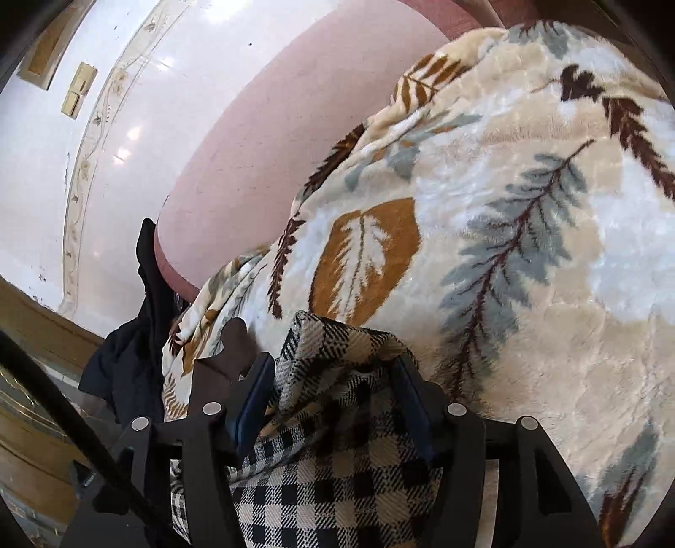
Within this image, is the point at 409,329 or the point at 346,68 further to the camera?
the point at 346,68

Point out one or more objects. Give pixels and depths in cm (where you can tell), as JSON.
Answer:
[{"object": "blanket", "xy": [527, 211], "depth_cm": 12.7}, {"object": "garment", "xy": [302, 379]}]

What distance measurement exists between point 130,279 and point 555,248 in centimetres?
117.8

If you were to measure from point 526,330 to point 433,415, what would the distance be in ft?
0.275

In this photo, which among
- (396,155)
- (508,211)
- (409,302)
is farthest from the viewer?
(396,155)

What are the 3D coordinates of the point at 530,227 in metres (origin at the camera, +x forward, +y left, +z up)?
(0.123, -0.122, 0.038)

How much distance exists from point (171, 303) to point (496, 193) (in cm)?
66.1

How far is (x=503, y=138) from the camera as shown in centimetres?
15.2

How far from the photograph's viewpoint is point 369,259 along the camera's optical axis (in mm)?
224

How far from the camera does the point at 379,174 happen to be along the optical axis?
0.813ft

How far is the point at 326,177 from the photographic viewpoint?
34.1 cm

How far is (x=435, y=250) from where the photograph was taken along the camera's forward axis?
0.579ft

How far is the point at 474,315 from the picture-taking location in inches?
5.50

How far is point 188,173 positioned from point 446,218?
0.455 m

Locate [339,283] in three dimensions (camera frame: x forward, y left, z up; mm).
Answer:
(241, -6, 5)

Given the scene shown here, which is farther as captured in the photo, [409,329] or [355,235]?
[355,235]

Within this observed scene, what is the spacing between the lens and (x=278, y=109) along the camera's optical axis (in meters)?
0.312

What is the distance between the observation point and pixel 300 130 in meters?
0.321
